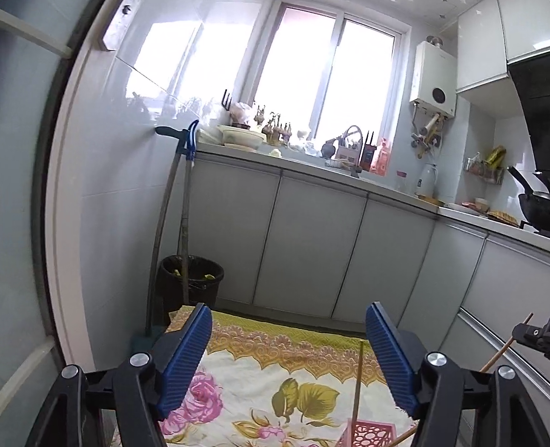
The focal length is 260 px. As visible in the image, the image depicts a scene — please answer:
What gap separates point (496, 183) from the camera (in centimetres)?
122.3

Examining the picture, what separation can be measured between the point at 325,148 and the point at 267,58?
833 millimetres

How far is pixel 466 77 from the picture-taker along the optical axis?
1.122 m

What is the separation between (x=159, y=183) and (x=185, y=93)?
0.333m

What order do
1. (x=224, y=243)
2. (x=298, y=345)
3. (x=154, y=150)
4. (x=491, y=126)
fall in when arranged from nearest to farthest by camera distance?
(x=298, y=345) < (x=154, y=150) < (x=224, y=243) < (x=491, y=126)

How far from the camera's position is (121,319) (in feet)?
2.219

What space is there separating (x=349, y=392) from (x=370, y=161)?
1498 mm

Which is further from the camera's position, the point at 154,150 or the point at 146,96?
the point at 154,150

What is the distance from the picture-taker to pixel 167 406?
0.197ft

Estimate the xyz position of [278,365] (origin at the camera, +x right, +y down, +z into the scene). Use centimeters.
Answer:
(0.5, 31.0, 51.6)

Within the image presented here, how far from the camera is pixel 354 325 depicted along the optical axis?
1.266m

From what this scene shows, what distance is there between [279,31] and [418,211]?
167.3 centimetres

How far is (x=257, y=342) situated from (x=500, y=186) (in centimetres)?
169.7

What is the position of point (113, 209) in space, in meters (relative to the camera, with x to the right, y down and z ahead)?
(-0.404, -0.041, 0.567)

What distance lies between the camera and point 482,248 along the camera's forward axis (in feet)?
2.580

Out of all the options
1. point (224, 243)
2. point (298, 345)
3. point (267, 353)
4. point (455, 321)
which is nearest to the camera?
point (267, 353)

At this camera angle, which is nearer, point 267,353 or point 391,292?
point 267,353

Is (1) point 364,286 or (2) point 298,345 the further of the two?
(1) point 364,286

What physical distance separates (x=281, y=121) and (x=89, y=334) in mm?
1631

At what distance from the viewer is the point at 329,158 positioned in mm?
1678

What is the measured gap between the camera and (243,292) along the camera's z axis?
1.219 metres

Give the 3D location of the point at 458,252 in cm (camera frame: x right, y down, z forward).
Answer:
(79.4, 11.5, 93.3)

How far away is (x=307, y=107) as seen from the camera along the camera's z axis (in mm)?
1735
